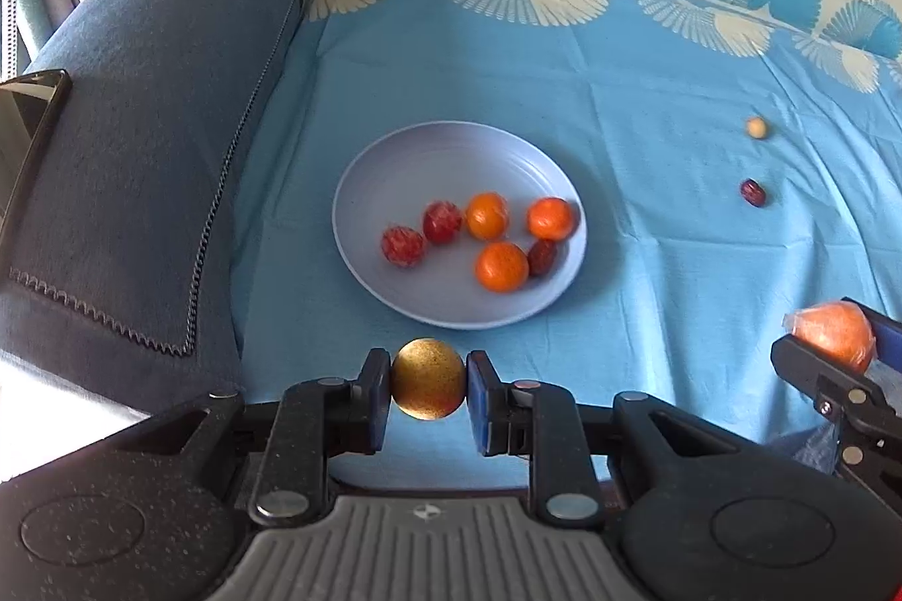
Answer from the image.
Prompt: If they were exactly equal in size, which would fill less of the frame: the small golden-brown round fruit seen at [429, 377] or the red date?
Response: The red date

Prompt: If someone pokes the right side of the small tan ball-shaped fruit seen at [756, 126] from the camera's perspective, does it slide farther or closer with respect to the small golden-brown round fruit seen at [429, 377]?
Response: Closer

Prompt: Starting from the middle of the photo, should the arm slide right or left to avoid the red date?
Response: Left

Prompt: If the image were flipped top to bottom before planning, on which side, right or left, would the red date appear?
Response: Right

Prompt: With equal real widths, which would appear narrower in the image: the small golden-brown round fruit seen at [429, 377] or the small tan ball-shaped fruit seen at [756, 126]?
Response: The small tan ball-shaped fruit

Prompt: If this photo were rotated 90 degrees counterclockwise, would the small tan ball-shaped fruit seen at [756, 126] end up nearer the top or bottom?
Response: Top

